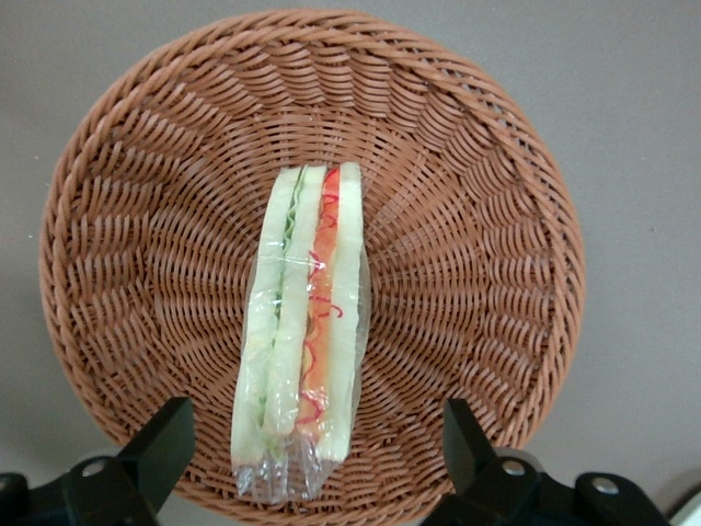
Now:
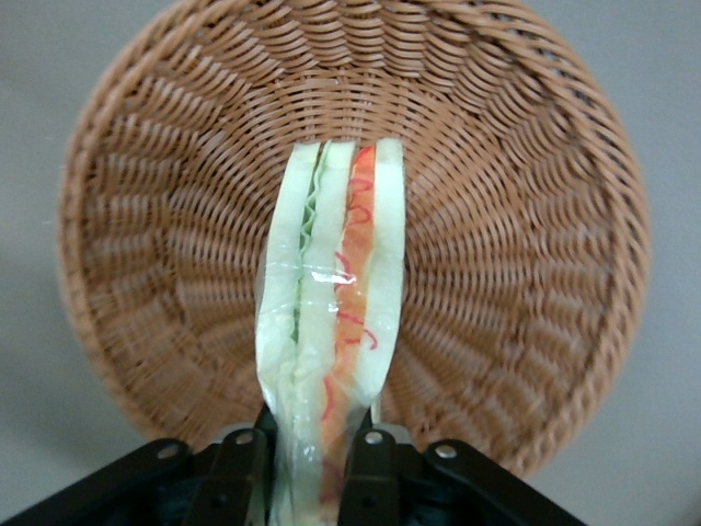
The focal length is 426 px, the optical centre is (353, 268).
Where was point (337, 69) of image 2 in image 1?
[312, 107]
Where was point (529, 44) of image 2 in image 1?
[479, 97]
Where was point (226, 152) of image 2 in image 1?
[206, 178]
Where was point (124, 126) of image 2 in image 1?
[110, 152]
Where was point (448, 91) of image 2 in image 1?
[412, 131]
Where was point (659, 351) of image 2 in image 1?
[603, 371]
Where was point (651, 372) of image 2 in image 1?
[595, 390]
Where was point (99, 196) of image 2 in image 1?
[83, 215]
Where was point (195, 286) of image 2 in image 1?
[172, 302]
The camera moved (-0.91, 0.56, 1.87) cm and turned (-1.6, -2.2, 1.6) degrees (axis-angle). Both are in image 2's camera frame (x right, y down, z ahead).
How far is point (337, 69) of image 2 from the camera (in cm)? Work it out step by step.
Match in image 1: (312, 107)
Lens distortion: small
Without the rotation = (312, 107) rotated by (1.6, 2.2, -1.6) degrees = (323, 95)
Parallax in y = 95 − 69 = 26 px
Pixels from centre = 95 − 268 = -173 px
Depth = (focal length × move down − pixels from centre × move ahead) / parallax = (426 × 0.56 − (-173) × 1.87) / 26 = (238.56 − (-323.51)) / 26 = 562.07 / 26 = 21.6 cm
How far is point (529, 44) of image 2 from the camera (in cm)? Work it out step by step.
Match in image 1: (479, 97)
Lens distortion: small
Without the rotation = (479, 97) rotated by (1.6, 2.2, -1.6) degrees = (493, 77)
Parallax in x = 493 − 529 = -36 px
Pixels from centre = 493 − 353 = 140 px
Depth = (focal length × move right − pixels from centre × move ahead) / parallax = (426 × (-0.91) − 140 × 1.87) / (-36) = (-387.66 − 261.8) / (-36) = -649.46 / (-36) = 18.0 cm
